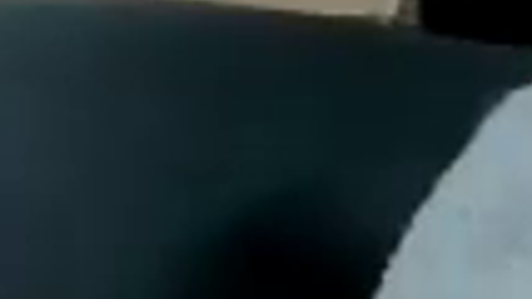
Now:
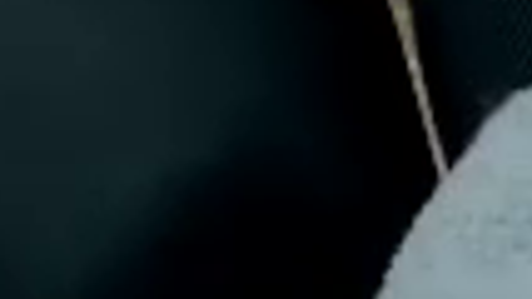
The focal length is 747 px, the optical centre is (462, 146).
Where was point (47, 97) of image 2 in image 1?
out of view
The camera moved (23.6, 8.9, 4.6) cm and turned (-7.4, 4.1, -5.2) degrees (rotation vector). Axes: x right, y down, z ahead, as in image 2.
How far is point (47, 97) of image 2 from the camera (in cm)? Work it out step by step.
Match in image 1: out of view, so can't triangulate
Estimated depth: about 16.3 cm
